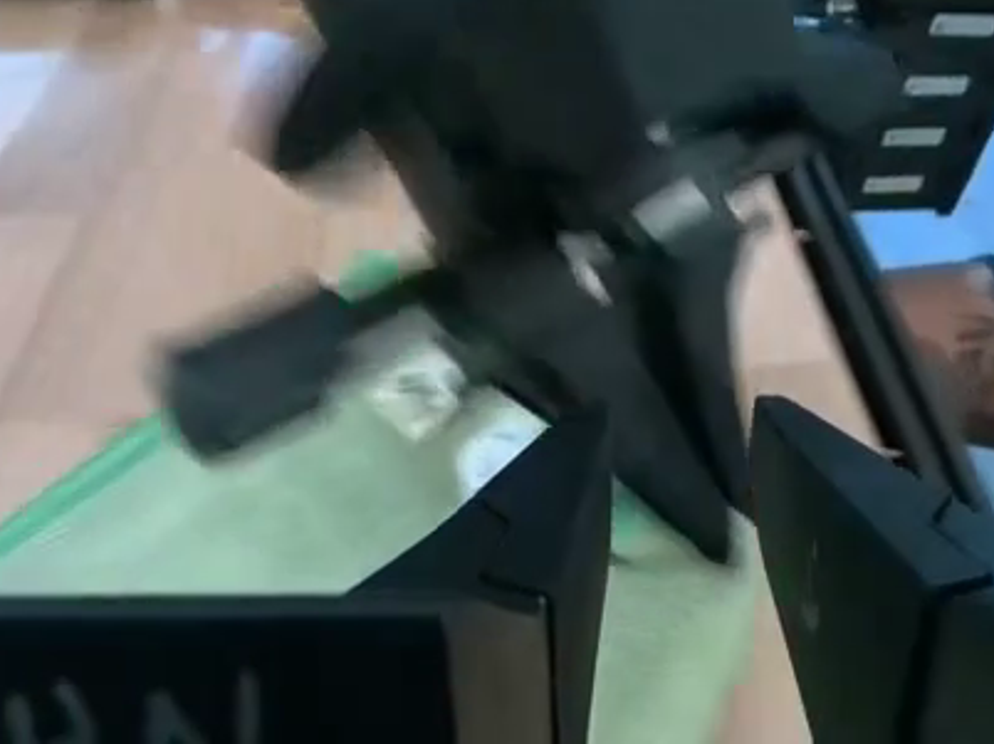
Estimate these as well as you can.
Across and up/down, how far is the sage towel seen at <300, 547> from where the TCP is pointing? The move is 0.098 m left and 0.090 m down.
How far forward of the tool tip is the sage towel seen at <300, 547>, along the tool axis? 0.097 m.
